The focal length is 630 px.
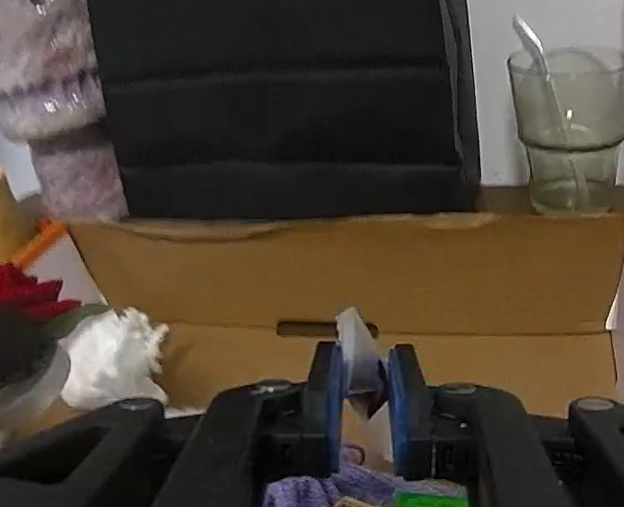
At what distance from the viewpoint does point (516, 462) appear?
73 millimetres

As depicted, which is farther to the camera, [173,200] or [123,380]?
[173,200]

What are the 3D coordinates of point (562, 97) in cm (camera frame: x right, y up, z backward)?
(15.5, 9.6, -36.1)

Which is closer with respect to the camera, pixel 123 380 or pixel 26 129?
pixel 123 380

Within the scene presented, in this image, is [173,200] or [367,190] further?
[173,200]

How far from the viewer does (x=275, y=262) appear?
1.106 ft

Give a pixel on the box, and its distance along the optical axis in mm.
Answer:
[362, 267], 321 mm

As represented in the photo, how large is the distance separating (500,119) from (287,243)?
0.221 meters

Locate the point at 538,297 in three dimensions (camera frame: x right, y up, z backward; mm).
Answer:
(112, -23, -301)

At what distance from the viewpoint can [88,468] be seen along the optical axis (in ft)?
0.240

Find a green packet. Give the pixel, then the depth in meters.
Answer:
(431, 506), 0.203 meters

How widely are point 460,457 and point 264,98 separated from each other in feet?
1.096

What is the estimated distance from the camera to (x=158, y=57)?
0.406m

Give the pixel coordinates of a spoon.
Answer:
(542, 57)

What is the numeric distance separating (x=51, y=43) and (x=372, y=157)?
0.862ft

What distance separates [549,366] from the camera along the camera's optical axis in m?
0.292

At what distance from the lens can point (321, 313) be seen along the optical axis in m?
0.347

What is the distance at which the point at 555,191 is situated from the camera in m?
0.404

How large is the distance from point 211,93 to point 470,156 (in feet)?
0.576

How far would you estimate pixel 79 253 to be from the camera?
14.89 inches
